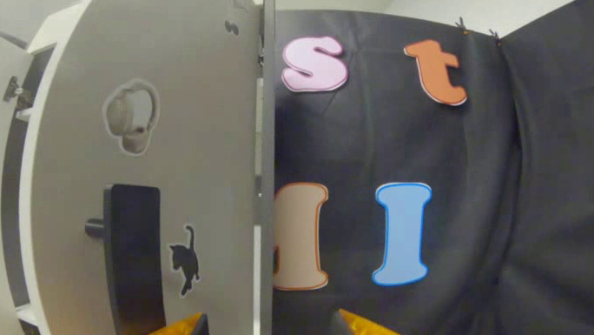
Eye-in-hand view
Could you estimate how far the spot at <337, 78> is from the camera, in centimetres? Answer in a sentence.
The range from the camera to the spot at <337, 78> is 78.0 centimetres.
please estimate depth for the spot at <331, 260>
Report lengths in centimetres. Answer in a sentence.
In this image, the depth of the spot at <331, 260> is roughly 68.4 centimetres.
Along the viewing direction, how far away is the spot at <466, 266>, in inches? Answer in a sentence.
From the lens, the spot at <466, 266> is about 26.2 inches away.
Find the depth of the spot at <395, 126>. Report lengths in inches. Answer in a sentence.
In this image, the depth of the spot at <395, 126> is roughly 29.3 inches.
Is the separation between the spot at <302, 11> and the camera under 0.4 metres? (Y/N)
N
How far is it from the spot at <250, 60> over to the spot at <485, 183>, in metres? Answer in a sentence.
A straight line from the spot at <250, 60> to the spot at <485, 183> would be 0.744 metres long.
